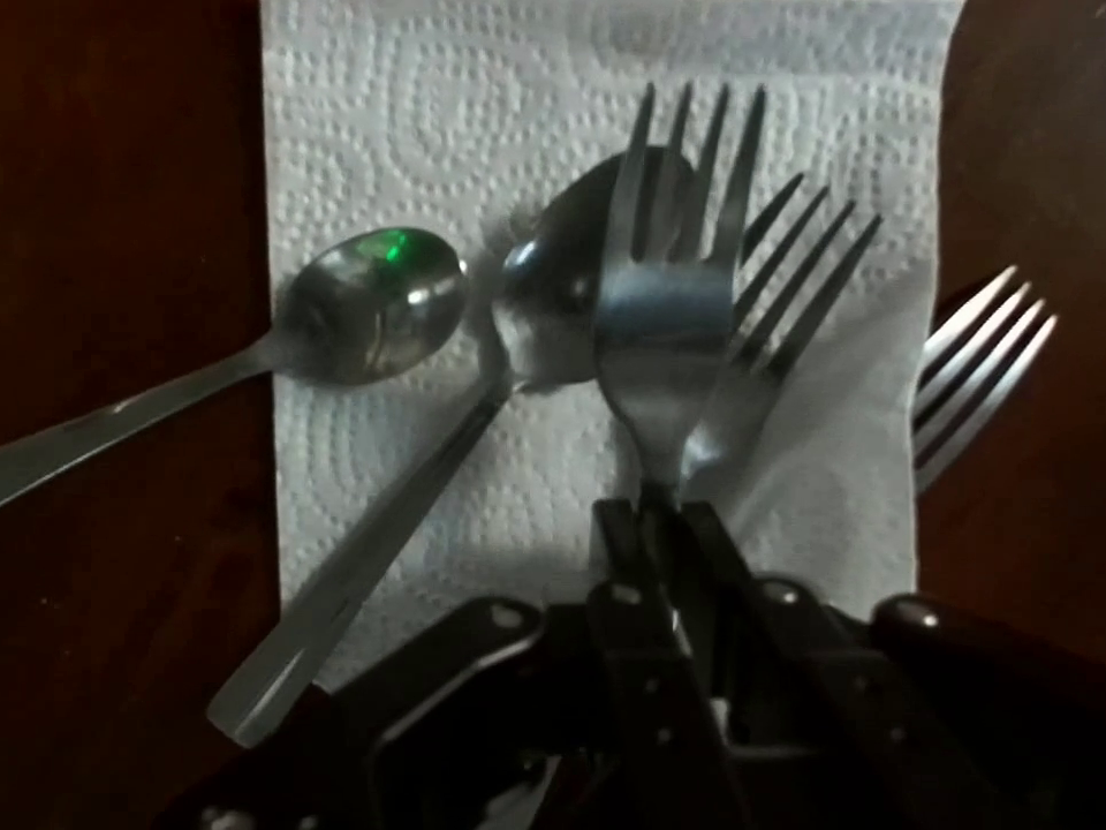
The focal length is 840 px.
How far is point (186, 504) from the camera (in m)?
0.190
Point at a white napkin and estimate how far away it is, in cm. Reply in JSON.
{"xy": [451, 102], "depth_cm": 17.1}
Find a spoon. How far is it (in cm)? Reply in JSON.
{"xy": [369, 312], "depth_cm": 17.0}
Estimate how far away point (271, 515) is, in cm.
19.0
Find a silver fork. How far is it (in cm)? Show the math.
Pixel: (660, 321)
Opposite edges: (600, 278), (730, 298)
Span in pixels = sqrt((730 - 600)**2 + (298 - 278)**2) = 132 px
True span ~ 2.6 cm
Distance = focal length * true span / span in pixels = 840 * 2.6 / 132 = 16.5 cm
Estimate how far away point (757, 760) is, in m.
0.087
